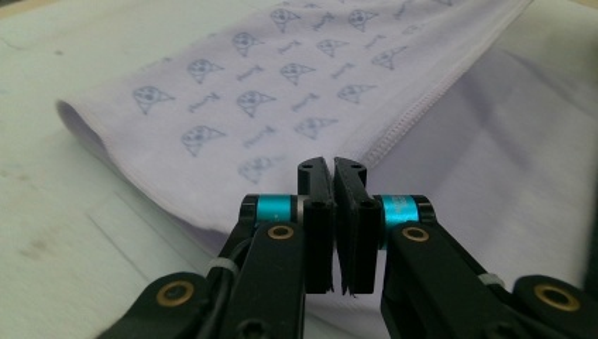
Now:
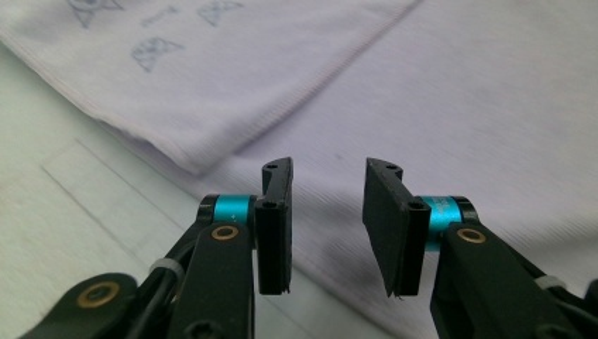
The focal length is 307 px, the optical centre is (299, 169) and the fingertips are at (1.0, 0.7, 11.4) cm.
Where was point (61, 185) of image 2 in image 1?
[103, 231]
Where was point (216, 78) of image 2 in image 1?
[249, 162]
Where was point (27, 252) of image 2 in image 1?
[76, 287]
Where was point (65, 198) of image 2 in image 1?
[106, 242]
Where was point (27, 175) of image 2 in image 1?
[76, 221]
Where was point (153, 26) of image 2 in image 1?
[199, 113]
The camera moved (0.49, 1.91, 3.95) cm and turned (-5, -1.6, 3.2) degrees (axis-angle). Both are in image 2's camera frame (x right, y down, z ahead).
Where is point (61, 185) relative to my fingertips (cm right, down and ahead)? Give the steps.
Match in image 1: (103, 231)
Lens distortion: small
Corrected for the turn = (103, 231) rotated by (5, 1.6, -3.2) degrees = (121, 213)
Shift in x = 121 - 61 = 60 px
Pixels from centre = 121 - 299 = -178 px
Depth = (focal length * move right - pixels from centre * move ahead) / shift = (307 * 0.49 - (-178) * 3.95) / 60 = (150.43 - (-703.1)) / 60 = 853.53 / 60 = 14.2 cm
Right of the camera = (x - centre x) * depth / focal length = (61 - 299) * 14.2 / 307 = -11.0 cm
Down from the camera = (y - centre y) * depth / focal length = (185 - 169) * 14.2 / 307 = 0.7 cm
From the fingertips = (right, down, depth) - fingertips = (-11.0, 0.7, 14.2) - (1.0, 0.7, 11.4) = (-12.0, 0.0, 2.8) cm
If I closed now, would that point be between the fingertips? no
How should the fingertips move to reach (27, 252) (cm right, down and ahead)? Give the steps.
Match in image 1: (76, 287)
Lens distortion: small
Corrected for the turn = (76, 287) rotated by (5, 1.6, -3.2) degrees = (101, 267)
Shift in x = 101 - 27 = 74 px
Pixels from centre = 101 - 299 = -198 px
Depth = (focal length * move right - pixels from centre * move ahead) / shift = (307 * 0.49 - (-198) * 3.95) / 74 = (150.43 - (-782.1)) / 74 = 932.53 / 74 = 12.6 cm
Right of the camera = (x - centre x) * depth / focal length = (27 - 299) * 12.6 / 307 = -11.2 cm
Down from the camera = (y - centre y) * depth / focal length = (252 - 169) * 12.6 / 307 = 3.4 cm
From the fingertips = (right, down, depth) - fingertips = (-11.2, 3.4, 12.6) - (1.0, 0.7, 11.4) = (-12.2, 2.7, 1.2) cm
If I closed now, would that point be between the fingertips? no
